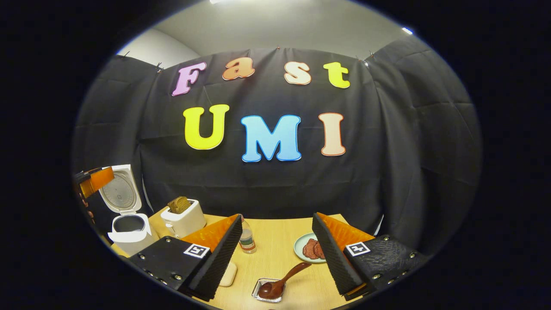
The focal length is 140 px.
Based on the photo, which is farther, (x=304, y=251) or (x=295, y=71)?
(x=295, y=71)

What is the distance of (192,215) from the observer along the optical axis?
506mm

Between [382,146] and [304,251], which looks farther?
[382,146]

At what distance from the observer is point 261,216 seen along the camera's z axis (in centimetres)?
83.5

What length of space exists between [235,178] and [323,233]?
776 mm

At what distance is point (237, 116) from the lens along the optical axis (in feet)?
2.637

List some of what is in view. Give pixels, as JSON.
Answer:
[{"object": "small clear dish", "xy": [258, 285]}]

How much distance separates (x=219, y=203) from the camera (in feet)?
2.699

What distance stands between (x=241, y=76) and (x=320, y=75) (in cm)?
57.4

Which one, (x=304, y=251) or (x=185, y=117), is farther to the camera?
(x=185, y=117)

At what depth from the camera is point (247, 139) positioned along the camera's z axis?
0.813 m

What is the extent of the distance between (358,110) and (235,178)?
3.217 feet

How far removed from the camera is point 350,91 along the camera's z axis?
0.815m

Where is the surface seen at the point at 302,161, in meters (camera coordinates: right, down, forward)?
(0.157, 0.024, 0.823)

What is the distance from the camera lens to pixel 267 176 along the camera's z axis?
2.712ft

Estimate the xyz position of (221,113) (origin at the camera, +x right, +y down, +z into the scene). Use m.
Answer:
(-0.345, -0.312, 0.787)

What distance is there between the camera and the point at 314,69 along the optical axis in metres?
0.823

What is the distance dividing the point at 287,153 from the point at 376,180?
67.3cm
